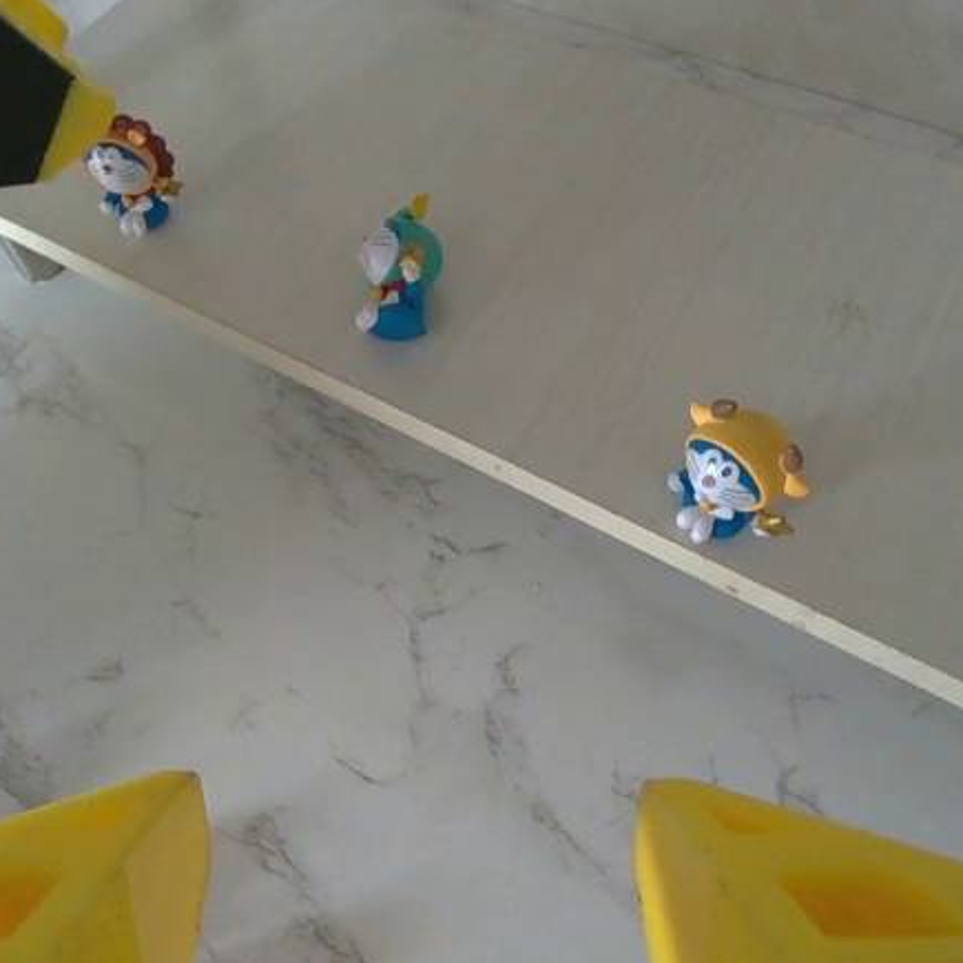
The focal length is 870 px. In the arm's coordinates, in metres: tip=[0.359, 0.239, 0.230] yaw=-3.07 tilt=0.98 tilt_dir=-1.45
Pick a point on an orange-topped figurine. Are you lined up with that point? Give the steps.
Orange-topped figurine: at (731, 472)
Going straight down, the gripper lands at: (473, 945)
Offset right in the picture ≈ 0.076 m
Offset up in the picture ≈ 0.109 m
Picture right, in the arm's axes = (cos(yaw), sin(yaw)) = (cos(-3.07), sin(-3.07)) = (-0.997, -0.072)
Picture up, in the arm's axes = (-sin(yaw), cos(yaw)) = (0.072, -0.997)
Move = offset right × picture right + offset up × picture up = 0.076 × (-0.997, -0.072) + 0.109 × (0.072, -0.997) = (-0.068, -0.114) m
New position = tip + move = (0.359, 0.239) + (-0.068, -0.114) = (0.291, 0.125) m
Length of the move = √((-0.068)² + (-0.114)²) = 0.133 m
Lined up (within 0.02 m)? 0.133 ≥ 0.02, so no
